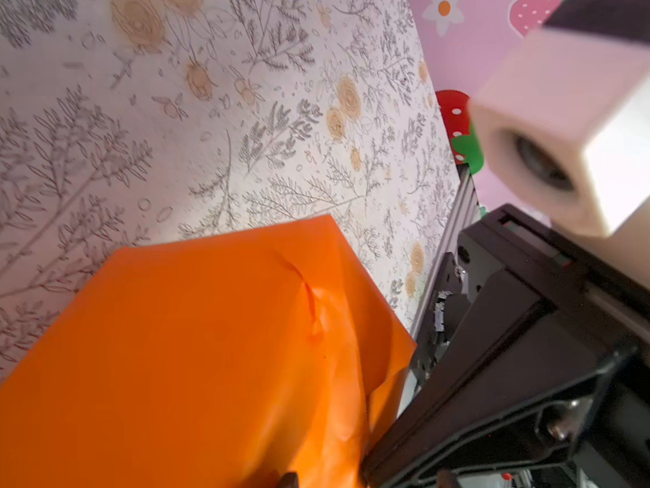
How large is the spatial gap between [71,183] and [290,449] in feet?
0.527

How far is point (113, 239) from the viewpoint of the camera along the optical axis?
20.3 centimetres

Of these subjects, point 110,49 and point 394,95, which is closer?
point 110,49

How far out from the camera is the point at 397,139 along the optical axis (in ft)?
1.543

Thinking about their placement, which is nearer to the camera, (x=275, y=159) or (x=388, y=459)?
(x=388, y=459)

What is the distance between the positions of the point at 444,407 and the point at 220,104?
0.225m

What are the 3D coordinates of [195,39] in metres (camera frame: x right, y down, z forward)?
(-0.077, -0.116, 0.254)

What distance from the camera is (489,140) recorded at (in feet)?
0.276

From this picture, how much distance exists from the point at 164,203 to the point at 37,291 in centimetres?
7.1

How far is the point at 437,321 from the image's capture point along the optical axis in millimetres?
489

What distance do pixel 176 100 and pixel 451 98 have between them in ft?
1.736

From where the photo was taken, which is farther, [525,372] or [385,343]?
[385,343]

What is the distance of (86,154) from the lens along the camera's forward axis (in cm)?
19.9

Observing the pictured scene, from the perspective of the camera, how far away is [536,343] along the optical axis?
10.9 centimetres

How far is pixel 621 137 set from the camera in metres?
0.059

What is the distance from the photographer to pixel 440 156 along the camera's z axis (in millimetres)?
587

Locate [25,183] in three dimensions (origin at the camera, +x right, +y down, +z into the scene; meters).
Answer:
(-0.124, -0.023, 0.179)
